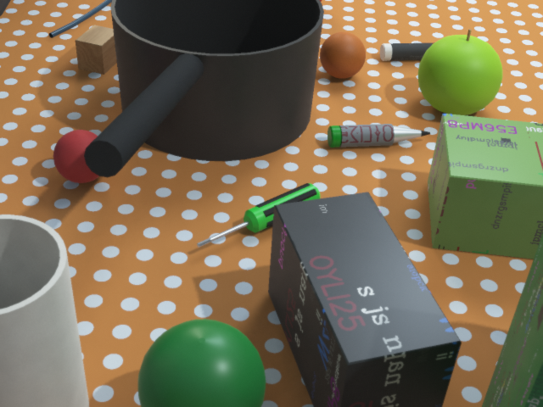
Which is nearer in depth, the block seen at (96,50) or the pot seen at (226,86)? The nearer one is the pot.
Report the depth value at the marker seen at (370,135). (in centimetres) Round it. 64 centimeters.
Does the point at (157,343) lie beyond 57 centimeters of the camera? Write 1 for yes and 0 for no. 0
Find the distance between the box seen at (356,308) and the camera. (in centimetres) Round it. It's about 40 centimeters away.
